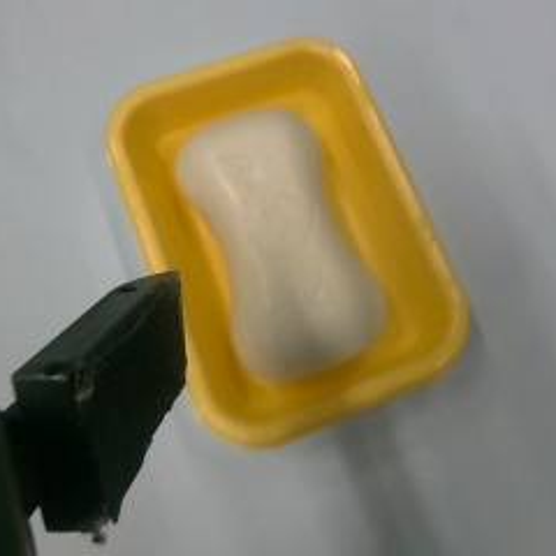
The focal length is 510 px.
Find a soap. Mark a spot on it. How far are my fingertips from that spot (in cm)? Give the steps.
Where the fingertips would meet: at (370, 307), depth: about 11.2 cm
Soap: at (288, 253), depth: about 15.7 cm
Forward = object depth - fingertip depth = 15.7 - 11.2 = 4.5 cm
Right of the fingertips: about -2.2 cm
Down from the fingertips: about -1.4 cm
Distance = sqrt(forward^2 + right^2 + down^2) = sqrt(4.5^2 + (-2.2)^2 + (-1.4)^2) = 5.2 cm
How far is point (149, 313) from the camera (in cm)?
7.9
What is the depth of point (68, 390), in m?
0.06
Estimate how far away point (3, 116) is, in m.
0.20
